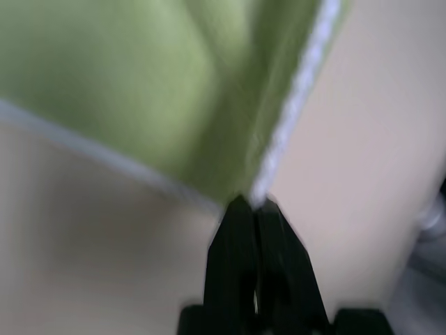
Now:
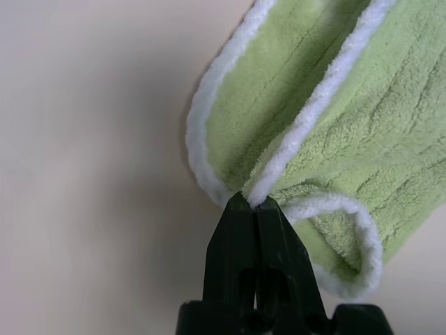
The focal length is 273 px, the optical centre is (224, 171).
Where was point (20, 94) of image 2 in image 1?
out of view
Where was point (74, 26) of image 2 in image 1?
out of view
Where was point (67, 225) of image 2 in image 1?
out of view
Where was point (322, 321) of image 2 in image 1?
on the gripper
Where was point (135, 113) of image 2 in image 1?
out of view
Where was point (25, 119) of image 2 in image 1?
out of view
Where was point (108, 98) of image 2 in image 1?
out of view
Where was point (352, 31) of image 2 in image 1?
out of view
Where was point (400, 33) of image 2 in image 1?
out of view
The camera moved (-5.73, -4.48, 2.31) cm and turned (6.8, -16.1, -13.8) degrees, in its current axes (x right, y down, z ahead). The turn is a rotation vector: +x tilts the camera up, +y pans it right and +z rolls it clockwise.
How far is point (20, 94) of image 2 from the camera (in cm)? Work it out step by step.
Same point in image 1: out of view, so can't triangulate
Depth ≈ 14.6 cm
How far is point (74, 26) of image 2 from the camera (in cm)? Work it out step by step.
Same point in image 1: out of view, so can't triangulate
Depth ≈ 14.4 cm
